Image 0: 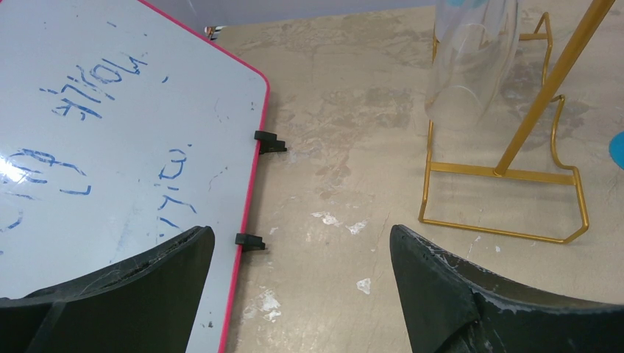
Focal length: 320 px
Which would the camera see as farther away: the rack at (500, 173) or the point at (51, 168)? the rack at (500, 173)
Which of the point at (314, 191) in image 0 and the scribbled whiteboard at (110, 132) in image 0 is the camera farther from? the point at (314, 191) in image 0
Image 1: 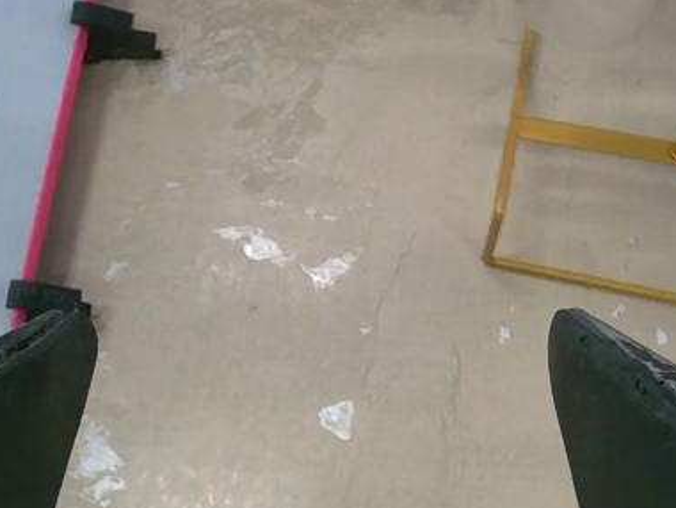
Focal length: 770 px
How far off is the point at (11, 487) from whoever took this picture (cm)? 11.8 centimeters
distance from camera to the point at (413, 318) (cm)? 36.2 centimeters
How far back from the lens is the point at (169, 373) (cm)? 36.3 centimeters
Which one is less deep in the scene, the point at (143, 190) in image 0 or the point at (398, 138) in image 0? the point at (143, 190) in image 0
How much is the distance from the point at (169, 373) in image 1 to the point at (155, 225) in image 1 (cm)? 7.6 centimeters
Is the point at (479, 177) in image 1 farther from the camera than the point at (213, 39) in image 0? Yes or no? no
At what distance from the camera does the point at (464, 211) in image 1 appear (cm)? 37.8 centimeters
